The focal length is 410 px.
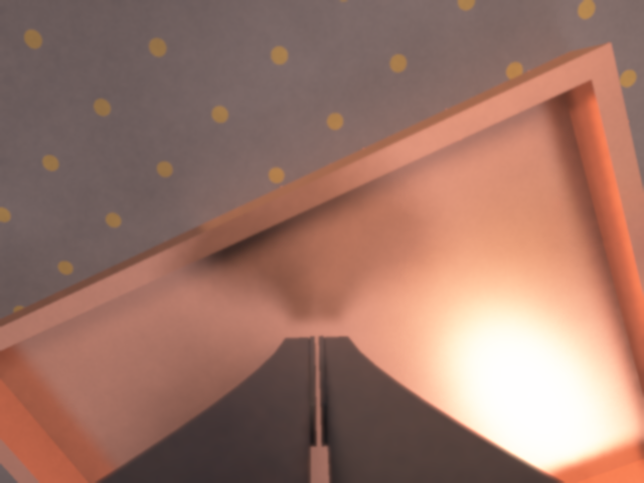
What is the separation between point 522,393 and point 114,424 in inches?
5.12

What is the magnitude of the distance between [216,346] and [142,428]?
0.129ft

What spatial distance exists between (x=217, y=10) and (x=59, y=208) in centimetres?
6.7

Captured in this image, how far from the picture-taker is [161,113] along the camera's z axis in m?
0.106

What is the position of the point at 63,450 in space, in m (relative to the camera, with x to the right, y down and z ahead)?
(-0.084, 0.068, 0.134)

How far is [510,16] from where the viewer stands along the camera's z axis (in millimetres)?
101

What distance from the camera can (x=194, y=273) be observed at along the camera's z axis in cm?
11.6

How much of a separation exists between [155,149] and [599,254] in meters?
0.126

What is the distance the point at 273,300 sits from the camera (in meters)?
0.119

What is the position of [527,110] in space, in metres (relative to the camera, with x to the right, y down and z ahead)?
(0.052, -0.033, 0.105)

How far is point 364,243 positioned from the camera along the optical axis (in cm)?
11.5

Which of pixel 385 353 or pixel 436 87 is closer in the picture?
pixel 436 87

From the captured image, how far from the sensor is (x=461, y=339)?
125 millimetres

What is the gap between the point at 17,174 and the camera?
0.110 meters

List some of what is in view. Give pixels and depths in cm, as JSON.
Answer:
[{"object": "tray", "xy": [389, 265], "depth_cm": 11.7}]

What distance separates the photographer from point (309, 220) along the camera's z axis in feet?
0.368

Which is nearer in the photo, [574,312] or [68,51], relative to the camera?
[68,51]

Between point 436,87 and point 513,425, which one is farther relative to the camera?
point 513,425
